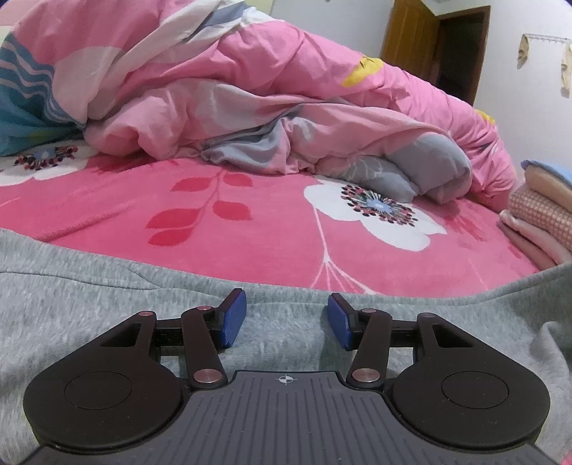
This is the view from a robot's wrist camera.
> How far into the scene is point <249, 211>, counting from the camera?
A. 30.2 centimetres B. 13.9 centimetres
A
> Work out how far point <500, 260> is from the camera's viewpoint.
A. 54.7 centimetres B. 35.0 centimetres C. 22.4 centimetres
B
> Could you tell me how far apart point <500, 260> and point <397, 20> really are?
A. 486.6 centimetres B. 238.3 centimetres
B
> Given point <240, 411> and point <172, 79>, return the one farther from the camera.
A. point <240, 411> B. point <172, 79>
B
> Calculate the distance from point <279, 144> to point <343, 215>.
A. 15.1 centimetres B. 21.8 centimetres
A
